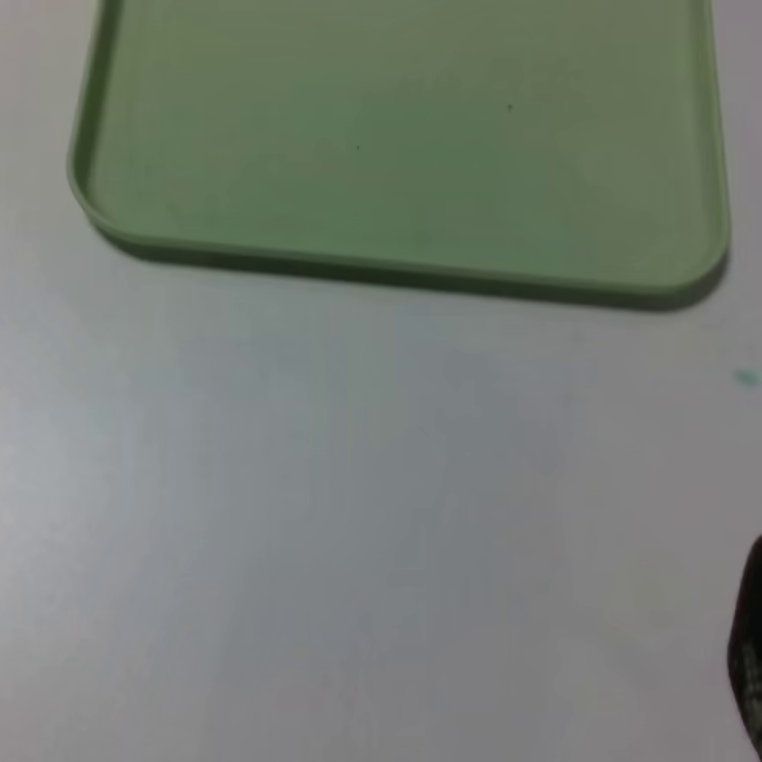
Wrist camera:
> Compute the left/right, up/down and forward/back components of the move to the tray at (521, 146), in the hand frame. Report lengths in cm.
8.9 centimeters right; 1.0 centimeters up; 30.5 centimeters forward.
